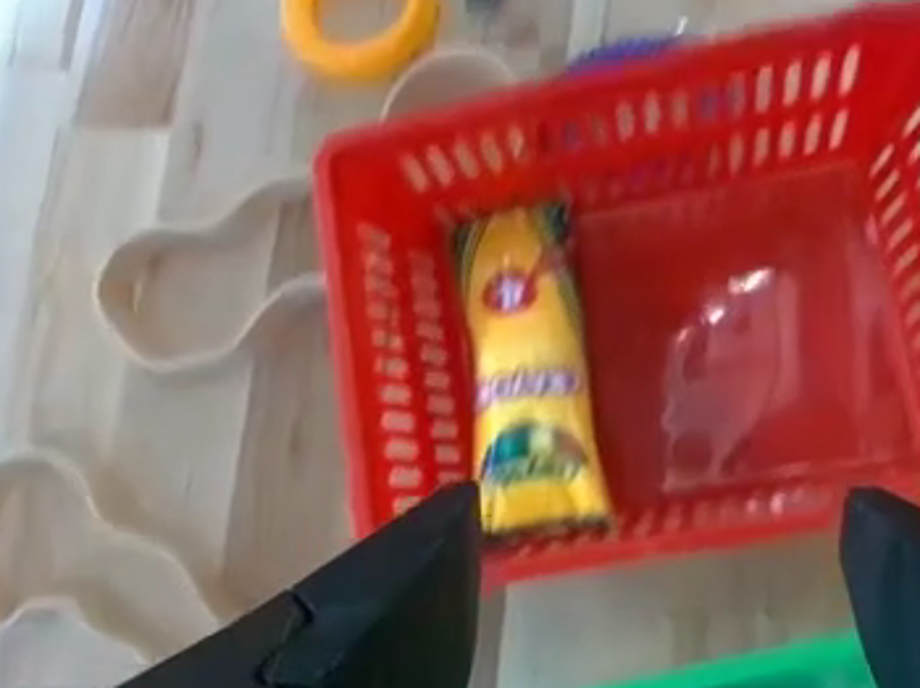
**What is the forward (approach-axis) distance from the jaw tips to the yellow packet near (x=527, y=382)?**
About 9.9 centimeters.

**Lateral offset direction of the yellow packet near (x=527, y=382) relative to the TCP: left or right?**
Left.

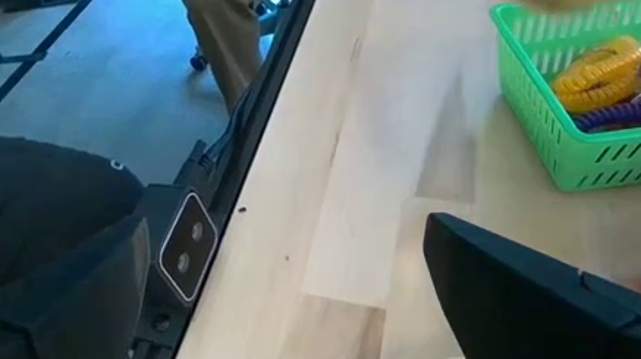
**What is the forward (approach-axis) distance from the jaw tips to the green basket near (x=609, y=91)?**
About 15.3 centimeters.

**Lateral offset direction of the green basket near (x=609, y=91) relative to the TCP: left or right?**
Right.

